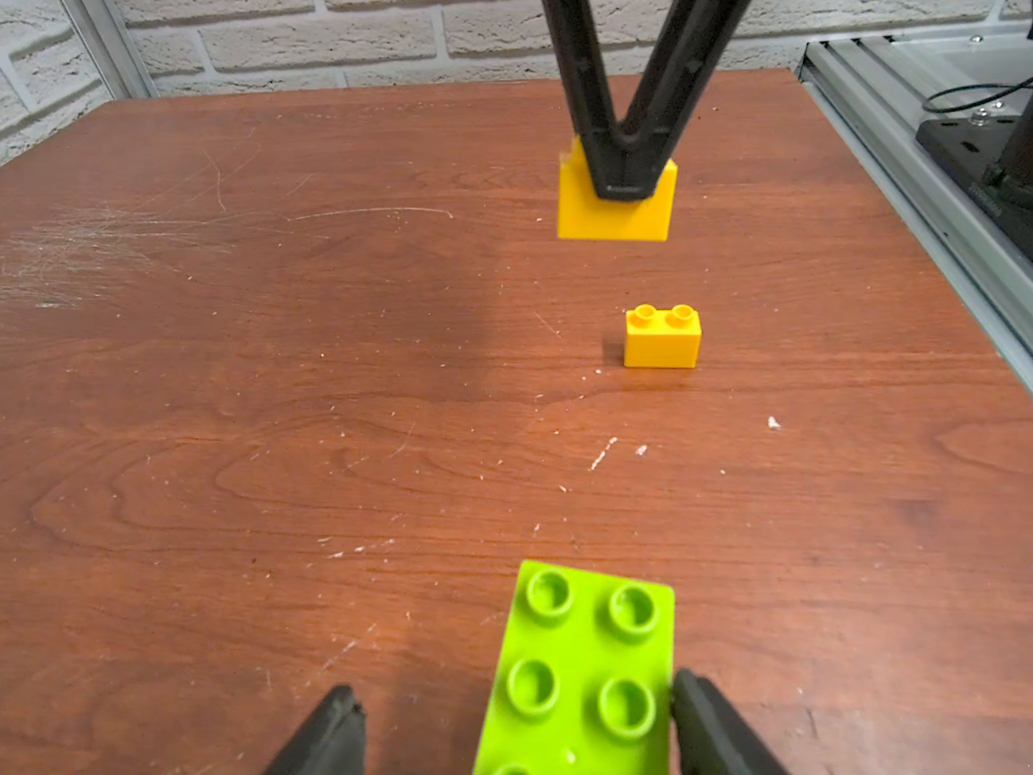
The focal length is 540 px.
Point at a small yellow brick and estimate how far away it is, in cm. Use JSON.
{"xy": [660, 333], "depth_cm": 22.8}
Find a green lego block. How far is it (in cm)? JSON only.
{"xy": [570, 771], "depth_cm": 9.1}
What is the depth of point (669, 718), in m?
0.10
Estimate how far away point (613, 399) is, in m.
0.23
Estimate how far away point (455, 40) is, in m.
0.55
